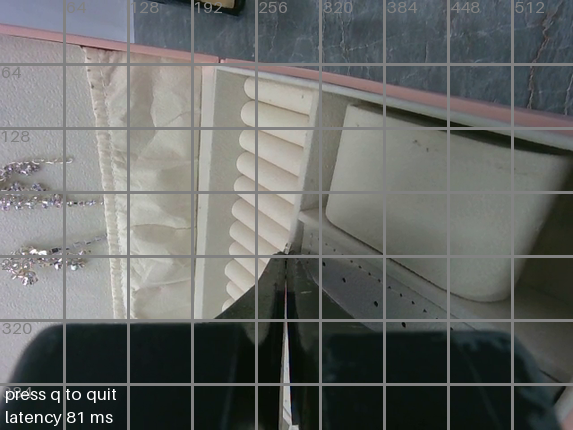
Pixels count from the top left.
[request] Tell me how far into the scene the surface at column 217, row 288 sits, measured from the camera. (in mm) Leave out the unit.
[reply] 222
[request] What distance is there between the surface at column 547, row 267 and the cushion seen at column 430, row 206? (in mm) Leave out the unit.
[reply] 45
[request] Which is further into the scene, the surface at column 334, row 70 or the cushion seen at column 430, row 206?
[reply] surface at column 334, row 70
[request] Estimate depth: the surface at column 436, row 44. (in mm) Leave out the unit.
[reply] 168
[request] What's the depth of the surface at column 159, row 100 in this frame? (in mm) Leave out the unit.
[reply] 179
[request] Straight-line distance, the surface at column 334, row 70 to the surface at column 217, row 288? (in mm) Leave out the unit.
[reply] 155
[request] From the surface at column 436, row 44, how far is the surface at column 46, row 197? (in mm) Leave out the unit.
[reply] 206
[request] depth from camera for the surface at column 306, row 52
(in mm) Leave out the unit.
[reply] 233
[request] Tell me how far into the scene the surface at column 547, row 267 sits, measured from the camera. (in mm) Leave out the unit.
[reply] 108
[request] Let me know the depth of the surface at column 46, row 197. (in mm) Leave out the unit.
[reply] 174
